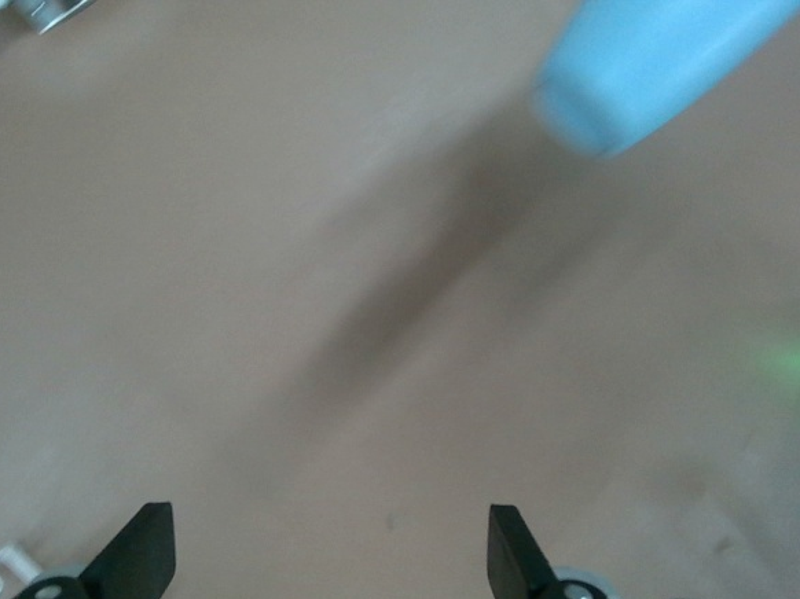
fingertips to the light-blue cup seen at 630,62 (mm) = 328
